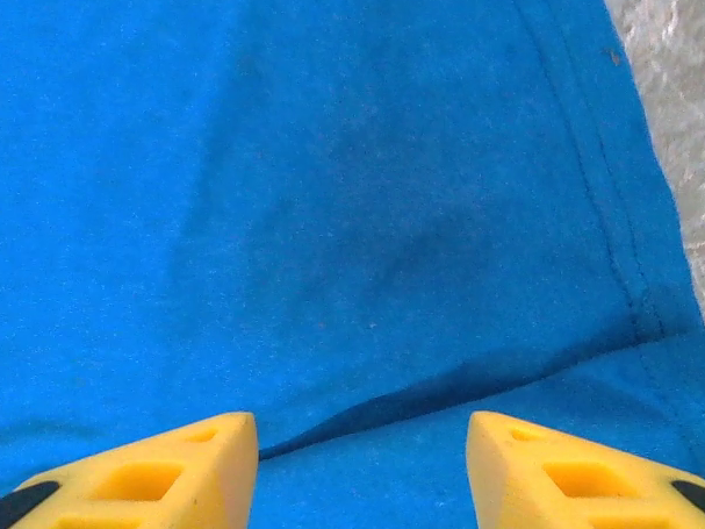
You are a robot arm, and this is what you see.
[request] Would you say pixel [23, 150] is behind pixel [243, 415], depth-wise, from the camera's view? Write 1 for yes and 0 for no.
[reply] 1
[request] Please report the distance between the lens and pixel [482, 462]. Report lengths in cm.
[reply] About 8.3 cm.
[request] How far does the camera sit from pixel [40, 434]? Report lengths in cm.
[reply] About 15.8 cm.
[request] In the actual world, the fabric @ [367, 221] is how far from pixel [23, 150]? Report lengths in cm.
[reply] About 11.8 cm.
